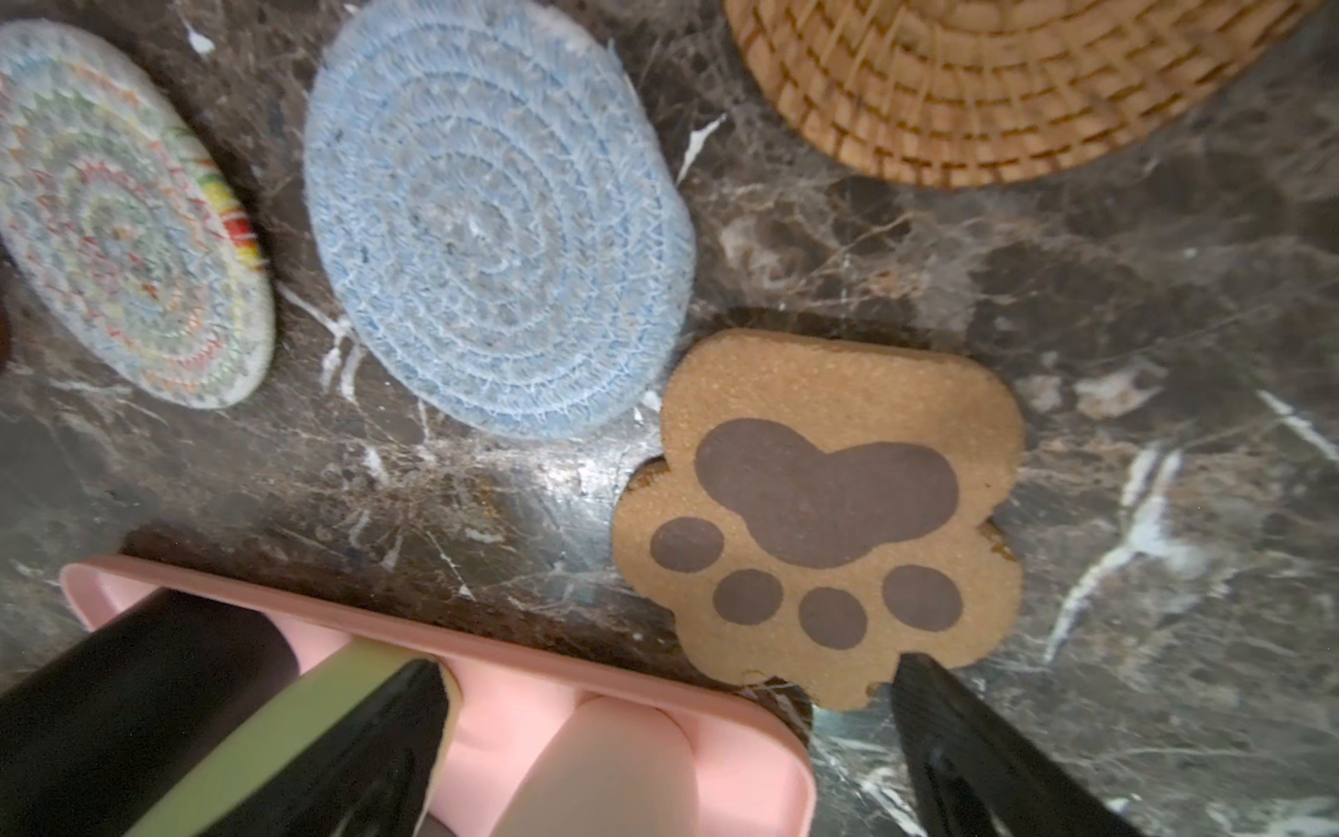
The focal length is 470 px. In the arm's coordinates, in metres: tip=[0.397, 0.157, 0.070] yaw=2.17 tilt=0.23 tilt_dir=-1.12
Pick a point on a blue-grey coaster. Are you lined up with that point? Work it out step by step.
Blue-grey coaster: at (504, 228)
Spot straight below the gripper: (710, 518)
Offset right in the picture ~ -0.055 m
Offset up in the picture ~ 0.077 m
Picture right, in the arm's axes = (cos(yaw), sin(yaw)) = (cos(2.17), sin(2.17)) = (-0.564, 0.826)
Picture up, in the arm's axes = (-sin(yaw), cos(yaw)) = (-0.826, -0.564)
Move = offset right * picture right + offset up * picture up = -0.055 * (-0.564, 0.826) + 0.077 * (-0.826, -0.564) = (-0.033, -0.089) m
Target = tip + move = (0.397, 0.157) + (-0.033, -0.089) = (0.364, 0.068) m
Distance to move = sqrt((-0.033)**2 + (-0.089)**2) = 0.095 m
Lined up (within 0.02 m)? 0.095 >= 0.02, so no
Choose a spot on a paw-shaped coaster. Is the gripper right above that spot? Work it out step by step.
Paw-shaped coaster: at (806, 533)
Spot straight below the gripper: (710, 518)
Offset right in the picture ~ 0.028 m
Offset up in the picture ~ 0.000 m
Picture right, in the arm's axes = (cos(yaw), sin(yaw)) = (cos(2.17), sin(2.17)) = (-0.564, 0.826)
Picture up, in the arm's axes = (-sin(yaw), cos(yaw)) = (-0.826, -0.564)
Move = offset right * picture right + offset up * picture up = 0.028 * (-0.564, 0.826) + 0.000 * (-0.826, -0.564) = (-0.016, 0.023) m
Target = tip + move = (0.397, 0.157) + (-0.016, 0.023) = (0.381, 0.180) m
Distance to move = sqrt((-0.016)**2 + 0.023**2) = 0.028 m
Lined up (within 0.02 m)? 0.028 >= 0.02, so no
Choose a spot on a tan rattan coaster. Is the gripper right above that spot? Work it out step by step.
Tan rattan coaster: at (936, 91)
Spot straight below the gripper: (710, 518)
Offset right in the picture ~ 0.039 m
Offset up in the picture ~ 0.102 m
Picture right, in the arm's axes = (cos(yaw), sin(yaw)) = (cos(2.17), sin(2.17)) = (-0.564, 0.826)
Picture up, in the arm's axes = (-sin(yaw), cos(yaw)) = (-0.826, -0.564)
Move = offset right * picture right + offset up * picture up = 0.039 * (-0.564, 0.826) + 0.102 * (-0.826, -0.564) = (-0.106, -0.025) m
Target = tip + move = (0.397, 0.157) + (-0.106, -0.025) = (0.291, 0.132) m
Distance to move = sqrt((-0.106)**2 + (-0.025)**2) = 0.109 m
Lined up (within 0.02 m)? 0.109 >= 0.02, so no
